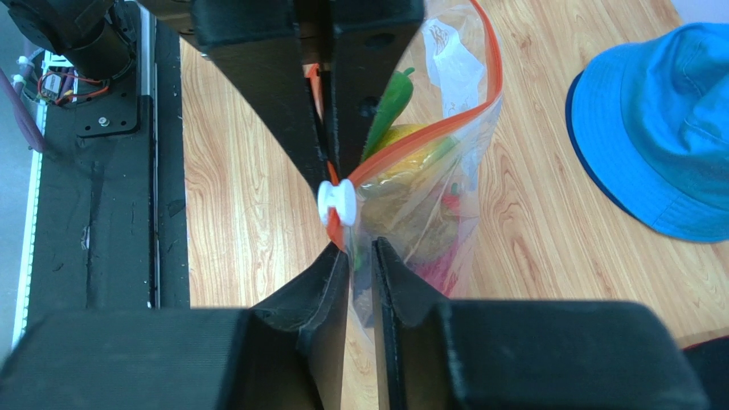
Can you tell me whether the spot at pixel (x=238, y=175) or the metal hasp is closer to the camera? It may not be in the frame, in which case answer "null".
null
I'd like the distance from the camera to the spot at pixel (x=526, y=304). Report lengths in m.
~0.035 m
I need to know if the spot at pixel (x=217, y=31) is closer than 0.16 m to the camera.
yes
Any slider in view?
yes
